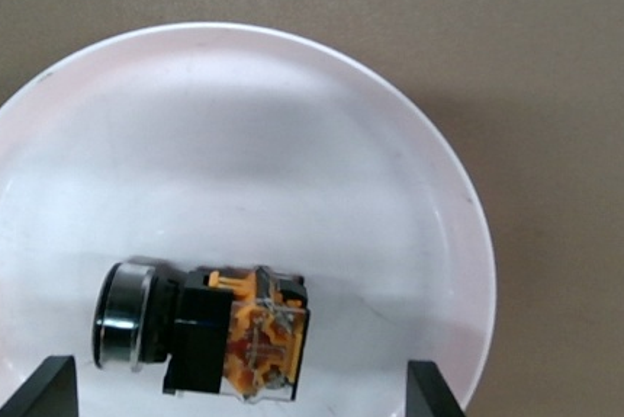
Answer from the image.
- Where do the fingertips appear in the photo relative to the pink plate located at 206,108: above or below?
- Below
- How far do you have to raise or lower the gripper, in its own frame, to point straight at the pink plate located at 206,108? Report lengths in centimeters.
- 7.7cm up
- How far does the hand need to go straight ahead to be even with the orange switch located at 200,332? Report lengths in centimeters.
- 1.1cm
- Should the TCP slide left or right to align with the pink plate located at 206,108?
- Left
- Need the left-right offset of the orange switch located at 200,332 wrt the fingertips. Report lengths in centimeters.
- 1.5cm left
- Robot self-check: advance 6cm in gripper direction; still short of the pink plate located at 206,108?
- Nope
